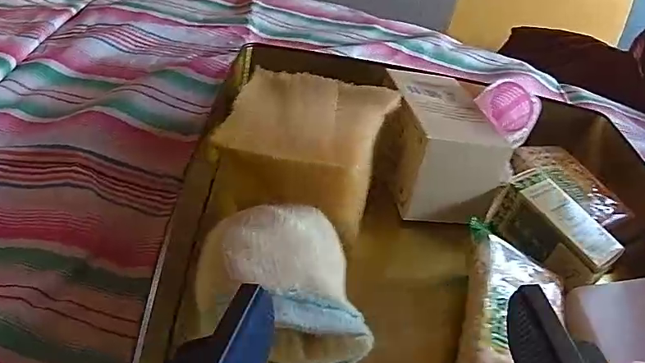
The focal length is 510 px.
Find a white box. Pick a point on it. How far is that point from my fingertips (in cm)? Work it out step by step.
Where the fingertips would meet: at (387, 289), depth ≈ 13.1 cm
White box: at (450, 152), depth ≈ 25.3 cm
Forward = object depth − fingertip depth = 25.3 − 13.1 = 12.2 cm
Right of the fingertips ≈ 3.1 cm
Down from the fingertips ≈ -3.8 cm
Total distance = √(forward² + right² + down²) = √(12.2² + 3.1² + (-3.8)²) = 13.1 cm
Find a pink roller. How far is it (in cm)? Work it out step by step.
Pixel: (507, 107)
Edge pixels: (493, 83), (531, 130)
Apparent size = √((531 − 493)² + (130 − 83)²) = 60 px
Real size ≈ 3.6 cm
Depth = focal length × real size / apparent size = 510 × 3.6 / 60 = 30.6 cm
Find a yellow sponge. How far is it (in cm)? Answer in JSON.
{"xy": [302, 135], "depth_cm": 22.2}
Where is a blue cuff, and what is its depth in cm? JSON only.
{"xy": [313, 310], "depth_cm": 16.3}
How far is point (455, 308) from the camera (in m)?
0.231
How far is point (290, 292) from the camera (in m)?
0.166
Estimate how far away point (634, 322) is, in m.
0.224
